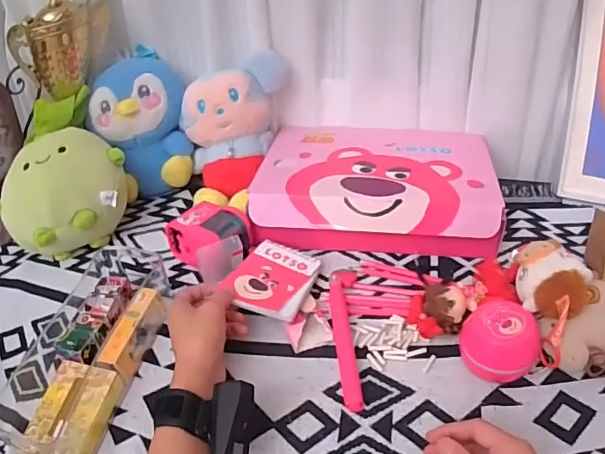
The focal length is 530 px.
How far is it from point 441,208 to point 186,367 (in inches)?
13.39

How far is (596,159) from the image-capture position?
68.7 cm

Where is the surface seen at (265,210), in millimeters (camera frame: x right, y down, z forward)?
(-45, -20, 632)

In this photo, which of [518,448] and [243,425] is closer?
[518,448]

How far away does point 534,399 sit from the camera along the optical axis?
45.8 centimetres

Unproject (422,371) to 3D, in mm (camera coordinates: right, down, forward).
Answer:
(117, 143, 499)

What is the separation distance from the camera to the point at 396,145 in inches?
29.00

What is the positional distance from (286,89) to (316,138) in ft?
0.287

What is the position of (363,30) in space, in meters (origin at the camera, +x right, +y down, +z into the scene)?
(0.075, -0.275, 0.697)

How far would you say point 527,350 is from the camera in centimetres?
46.7

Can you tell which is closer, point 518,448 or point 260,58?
point 518,448

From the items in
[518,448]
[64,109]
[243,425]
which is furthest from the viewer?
[64,109]

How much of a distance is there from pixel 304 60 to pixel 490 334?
472 mm

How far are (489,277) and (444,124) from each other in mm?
315

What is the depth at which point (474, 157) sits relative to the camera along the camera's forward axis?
27.57 inches

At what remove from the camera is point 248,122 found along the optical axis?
726mm

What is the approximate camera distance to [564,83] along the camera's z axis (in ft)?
2.254

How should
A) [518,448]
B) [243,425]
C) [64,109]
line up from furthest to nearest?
[64,109], [243,425], [518,448]

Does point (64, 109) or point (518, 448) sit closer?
point (518, 448)

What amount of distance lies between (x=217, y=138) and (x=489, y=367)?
0.472 m

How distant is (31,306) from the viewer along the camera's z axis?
0.635 meters

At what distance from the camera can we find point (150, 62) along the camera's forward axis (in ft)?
2.386

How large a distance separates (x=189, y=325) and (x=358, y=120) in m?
0.438
